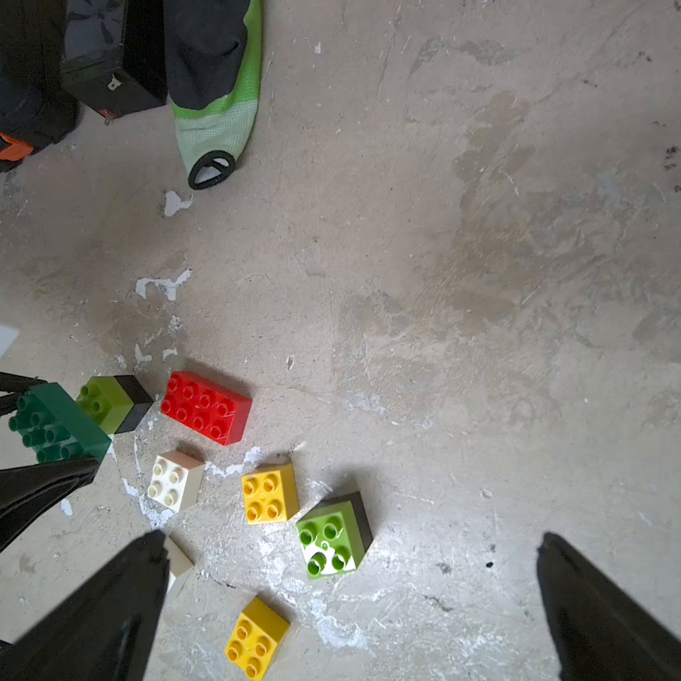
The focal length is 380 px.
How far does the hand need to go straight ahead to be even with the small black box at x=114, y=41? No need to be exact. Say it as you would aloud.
thirty centimetres
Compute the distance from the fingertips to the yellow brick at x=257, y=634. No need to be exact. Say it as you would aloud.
twenty-two centimetres
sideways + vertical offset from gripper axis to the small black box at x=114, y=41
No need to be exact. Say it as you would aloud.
eighteen centimetres left, fifteen centimetres up
